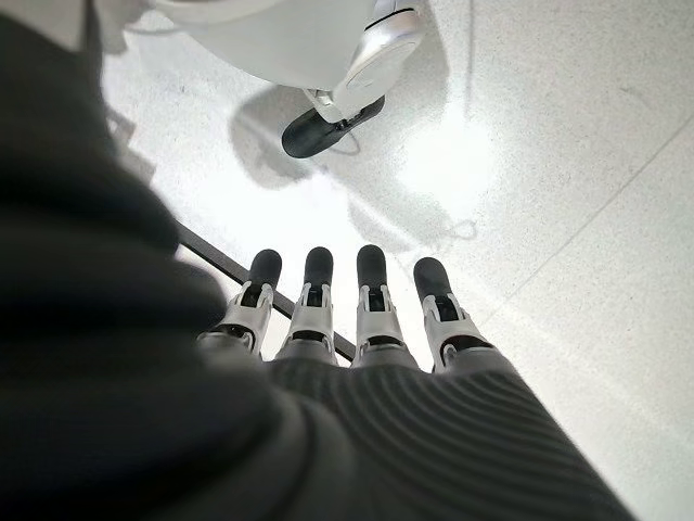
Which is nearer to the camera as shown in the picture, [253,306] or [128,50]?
[253,306]

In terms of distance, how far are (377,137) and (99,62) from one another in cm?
51.2

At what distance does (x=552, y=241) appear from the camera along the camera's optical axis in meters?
0.551

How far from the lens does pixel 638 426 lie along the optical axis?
2.030ft

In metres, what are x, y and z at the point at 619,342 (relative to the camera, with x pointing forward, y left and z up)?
(0.580, -0.540, -0.146)

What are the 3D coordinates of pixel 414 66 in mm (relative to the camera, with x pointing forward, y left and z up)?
(508, -148, 305)

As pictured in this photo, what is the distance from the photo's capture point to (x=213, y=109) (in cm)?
56.8

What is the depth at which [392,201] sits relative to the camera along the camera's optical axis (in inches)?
22.39

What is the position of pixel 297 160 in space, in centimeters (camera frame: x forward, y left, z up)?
(57.1, 4.0, 17.9)

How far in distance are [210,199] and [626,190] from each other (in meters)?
0.703

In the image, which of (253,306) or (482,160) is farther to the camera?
(482,160)

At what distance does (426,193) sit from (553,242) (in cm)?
22.9

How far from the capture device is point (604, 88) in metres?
0.483

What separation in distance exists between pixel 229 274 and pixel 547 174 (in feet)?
1.822

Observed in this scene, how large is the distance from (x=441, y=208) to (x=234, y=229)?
0.381 metres

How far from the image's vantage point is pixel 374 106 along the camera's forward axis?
51.4 cm

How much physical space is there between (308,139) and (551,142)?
0.383 metres

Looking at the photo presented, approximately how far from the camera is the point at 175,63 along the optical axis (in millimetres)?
557

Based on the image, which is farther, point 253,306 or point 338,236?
point 338,236

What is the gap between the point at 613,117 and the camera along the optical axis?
0.491 m

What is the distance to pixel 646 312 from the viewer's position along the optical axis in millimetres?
557
